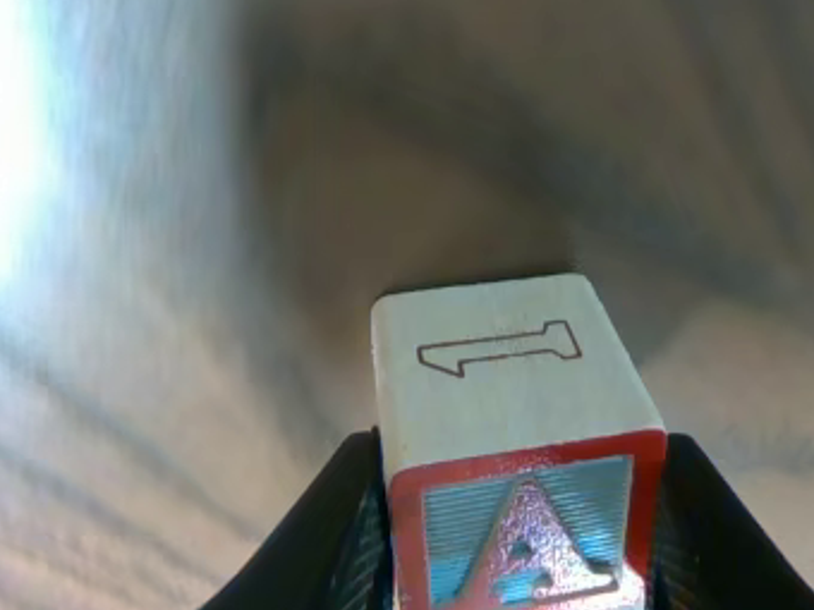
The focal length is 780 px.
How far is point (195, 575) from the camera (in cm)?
11.4
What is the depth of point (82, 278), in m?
0.09
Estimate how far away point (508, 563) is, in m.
0.08
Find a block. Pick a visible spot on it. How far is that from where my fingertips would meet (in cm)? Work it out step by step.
Where the fingertips would meet: at (505, 476), depth ≈ 9.5 cm
Block: at (520, 424), depth ≈ 8.2 cm
Ahead = object depth - fingertip depth = 8.2 - 9.5 = -1.3 cm
Right of the fingertips ≈ 0.2 cm
Down from the fingertips ≈ -1.0 cm
Distance = √(ahead² + right² + down²) = √((-1.3)² + 0.2² + (-1.0)²) = 1.7 cm
